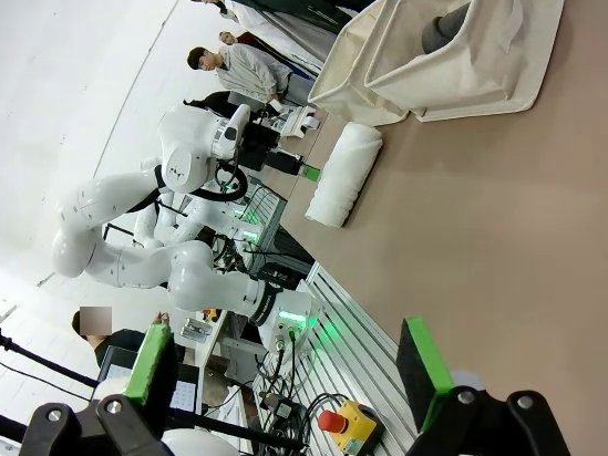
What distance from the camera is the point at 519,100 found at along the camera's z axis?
0.405 m

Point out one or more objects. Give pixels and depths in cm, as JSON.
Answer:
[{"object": "white towel", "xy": [344, 173], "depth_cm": 74.2}]

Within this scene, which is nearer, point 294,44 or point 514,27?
point 514,27

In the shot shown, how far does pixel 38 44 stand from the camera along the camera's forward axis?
11.486 ft

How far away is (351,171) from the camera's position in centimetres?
73.9

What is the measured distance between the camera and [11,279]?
132.38 inches

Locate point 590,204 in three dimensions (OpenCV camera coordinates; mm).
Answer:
(255, -22, 293)

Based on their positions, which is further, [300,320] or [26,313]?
[26,313]

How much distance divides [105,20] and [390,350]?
15.149ft

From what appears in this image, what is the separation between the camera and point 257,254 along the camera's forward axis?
2.107 m

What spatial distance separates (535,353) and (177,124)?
70.0 cm

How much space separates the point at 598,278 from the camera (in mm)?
261

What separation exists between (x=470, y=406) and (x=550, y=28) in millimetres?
490

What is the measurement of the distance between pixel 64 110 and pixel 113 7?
1.300m

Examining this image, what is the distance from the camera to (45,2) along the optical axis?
340.6 cm

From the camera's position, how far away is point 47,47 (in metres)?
3.546

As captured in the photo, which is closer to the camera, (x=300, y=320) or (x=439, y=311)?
(x=439, y=311)

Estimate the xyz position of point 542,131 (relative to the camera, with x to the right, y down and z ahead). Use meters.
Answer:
(0.263, -0.107, 0.381)
